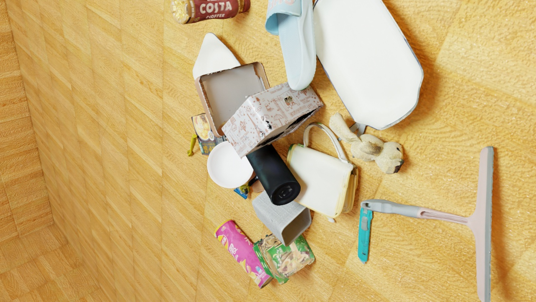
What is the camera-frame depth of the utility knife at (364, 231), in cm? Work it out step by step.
Edges: (366, 209), (361, 261)
True span parallel to the image plane ≈ 11.1 cm
Apparent span = √((366 − 361)² + (261 − 209)²) = 52 px
Focal length ≈ 380 px
Distance = focal length × true span / apparent span = 380 × 11.1 / 52 = 81.1 cm
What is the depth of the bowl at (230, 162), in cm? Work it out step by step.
Edges: (211, 150), (245, 184)
True span parallel to the image plane ≈ 12.1 cm
Apparent span = √((245 − 211)² + (184 − 150)²) = 48 px
Distance = focal length × true span / apparent span = 380 × 12.1 / 48 = 95.8 cm
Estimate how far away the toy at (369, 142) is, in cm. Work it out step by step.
Edges: (329, 125), (403, 163)
True span parallel to the image plane ≈ 15.2 cm
Apparent span = √((403 − 329)² + (163 − 125)²) = 83 px
Distance = focal length × true span / apparent span = 380 × 15.2 / 83 = 69.6 cm
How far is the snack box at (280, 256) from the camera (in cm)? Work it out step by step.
Edges: (262, 267), (305, 240)
True span parallel to the image plane ≈ 12.9 cm
Apparent span = √((305 − 262)² + (267 − 240)²) = 51 px
Distance = focal length × true span / apparent span = 380 × 12.9 / 51 = 96.1 cm
